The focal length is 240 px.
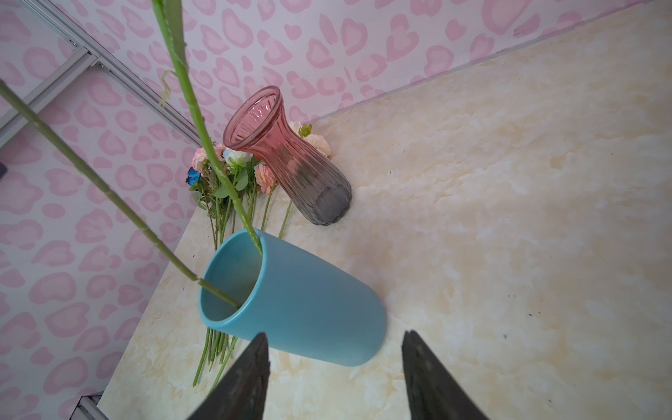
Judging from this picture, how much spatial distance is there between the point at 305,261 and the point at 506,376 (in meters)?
0.227

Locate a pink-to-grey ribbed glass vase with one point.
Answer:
(287,160)

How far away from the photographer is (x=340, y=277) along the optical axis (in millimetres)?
240

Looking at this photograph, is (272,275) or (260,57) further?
(260,57)

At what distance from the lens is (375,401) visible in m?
0.276

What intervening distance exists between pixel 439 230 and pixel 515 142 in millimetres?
164

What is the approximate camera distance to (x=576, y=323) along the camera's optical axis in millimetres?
225

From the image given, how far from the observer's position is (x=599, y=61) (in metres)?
0.334

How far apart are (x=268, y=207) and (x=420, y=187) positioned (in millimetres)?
350

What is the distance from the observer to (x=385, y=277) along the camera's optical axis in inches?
13.40

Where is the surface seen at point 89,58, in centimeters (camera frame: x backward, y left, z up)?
(-60.4, 63.0, 36.8)

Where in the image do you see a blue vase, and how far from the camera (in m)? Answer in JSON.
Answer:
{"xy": [309, 301], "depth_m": 0.188}

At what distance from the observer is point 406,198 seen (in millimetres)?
384

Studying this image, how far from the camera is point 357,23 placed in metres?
0.469

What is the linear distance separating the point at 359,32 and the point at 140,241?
789 millimetres

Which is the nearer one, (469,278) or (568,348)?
(568,348)

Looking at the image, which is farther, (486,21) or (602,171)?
(486,21)

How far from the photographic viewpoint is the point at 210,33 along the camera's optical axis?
1.790ft

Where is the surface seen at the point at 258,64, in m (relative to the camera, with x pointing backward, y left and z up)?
(-0.586, 0.188, 0.341)
